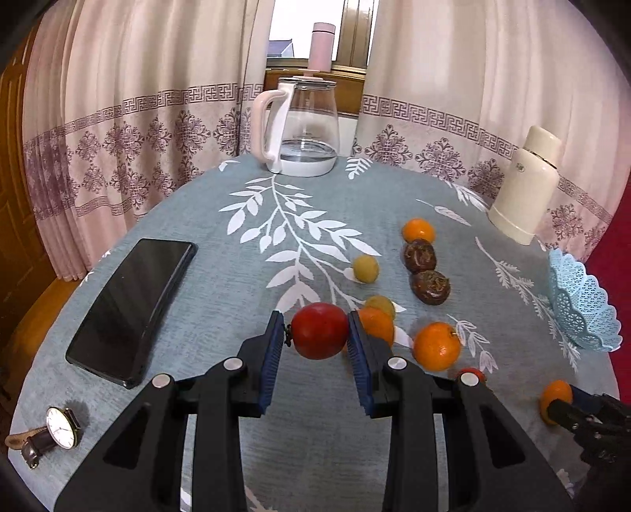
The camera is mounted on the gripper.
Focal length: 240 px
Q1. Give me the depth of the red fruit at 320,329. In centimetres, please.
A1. About 10.3 centimetres.

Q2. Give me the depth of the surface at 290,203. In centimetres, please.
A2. About 33.5 centimetres.

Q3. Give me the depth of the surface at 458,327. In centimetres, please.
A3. About 19.8 centimetres.

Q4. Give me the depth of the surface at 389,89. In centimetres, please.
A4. About 46.0 centimetres.

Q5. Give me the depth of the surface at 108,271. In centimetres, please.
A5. About 18.6 centimetres.

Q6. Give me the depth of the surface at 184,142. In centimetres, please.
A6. About 59.9 centimetres.

